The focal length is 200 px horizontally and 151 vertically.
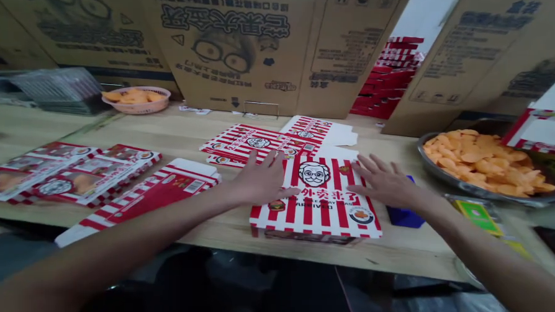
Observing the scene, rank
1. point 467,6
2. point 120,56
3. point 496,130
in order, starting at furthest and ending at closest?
point 120,56 → point 496,130 → point 467,6

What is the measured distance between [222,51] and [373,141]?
2.130 feet

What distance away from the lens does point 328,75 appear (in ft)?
2.091

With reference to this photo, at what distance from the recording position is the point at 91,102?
0.738 m

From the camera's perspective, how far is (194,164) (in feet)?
1.725

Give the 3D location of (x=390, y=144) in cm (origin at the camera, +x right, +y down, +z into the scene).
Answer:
(41.2, -5.8, 68.2)

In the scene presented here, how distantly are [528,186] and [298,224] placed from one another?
61.2 cm

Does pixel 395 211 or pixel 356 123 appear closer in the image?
pixel 395 211

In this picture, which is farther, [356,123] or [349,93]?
[356,123]

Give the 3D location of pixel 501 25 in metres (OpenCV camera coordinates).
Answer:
(0.588, -0.454, 0.441)

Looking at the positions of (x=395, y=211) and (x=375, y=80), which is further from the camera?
(x=375, y=80)

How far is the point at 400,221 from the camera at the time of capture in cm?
44.1

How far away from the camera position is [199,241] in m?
0.406

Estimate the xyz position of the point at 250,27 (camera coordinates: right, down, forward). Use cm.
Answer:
(-7.5, -48.2, 51.6)

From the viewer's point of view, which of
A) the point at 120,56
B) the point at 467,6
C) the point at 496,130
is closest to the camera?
the point at 467,6

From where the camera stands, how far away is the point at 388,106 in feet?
2.742

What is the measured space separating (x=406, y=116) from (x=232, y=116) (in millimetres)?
673

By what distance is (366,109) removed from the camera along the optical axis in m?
0.872

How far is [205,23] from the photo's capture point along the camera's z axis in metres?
0.515

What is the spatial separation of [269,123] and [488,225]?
722 millimetres

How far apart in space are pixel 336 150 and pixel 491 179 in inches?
16.71

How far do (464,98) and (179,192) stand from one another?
0.936 metres

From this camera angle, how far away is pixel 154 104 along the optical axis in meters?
0.773
